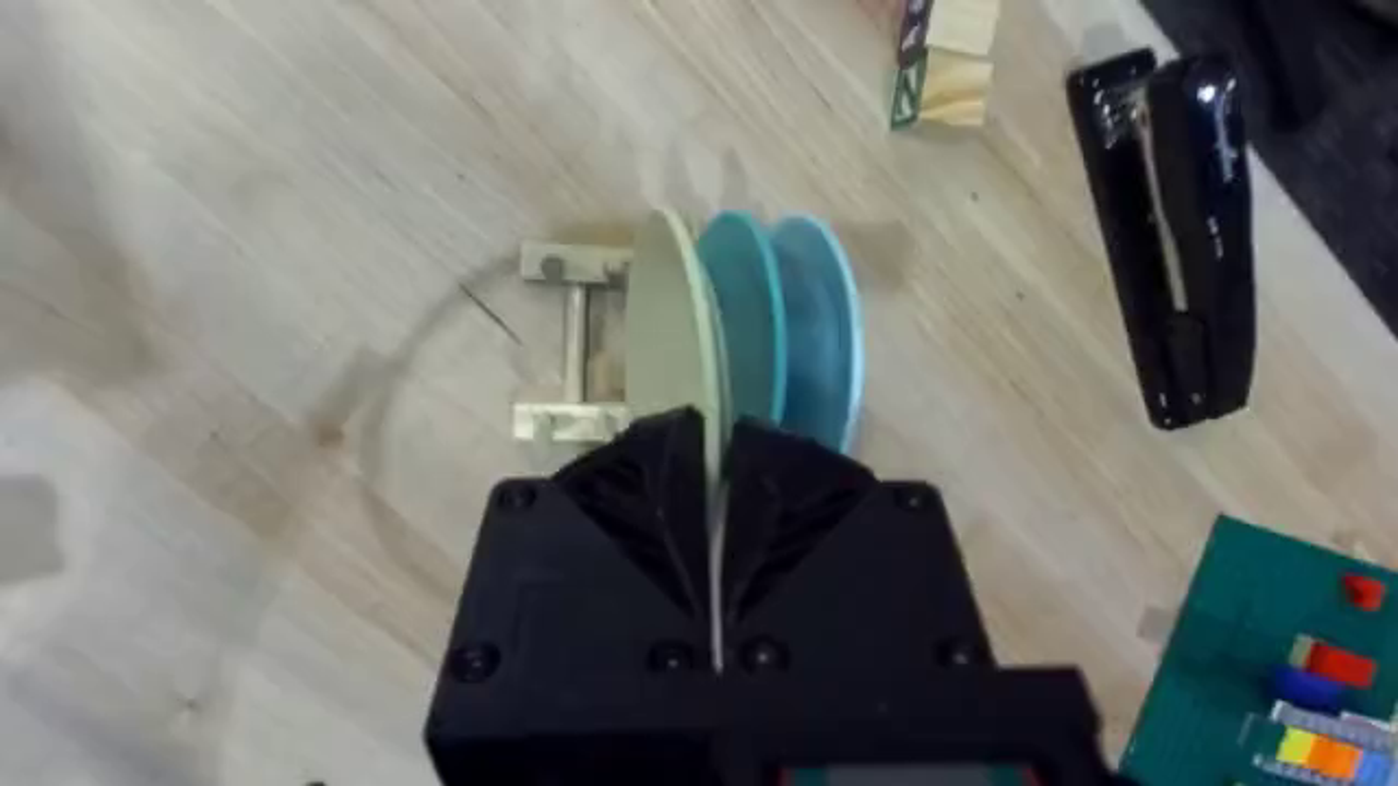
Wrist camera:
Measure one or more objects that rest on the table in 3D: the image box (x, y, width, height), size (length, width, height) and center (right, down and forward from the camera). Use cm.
black stapler: [1068, 50, 188, 380], [17.7, 3.6, 6.1], [21.7, -6.7, 36.0] cm

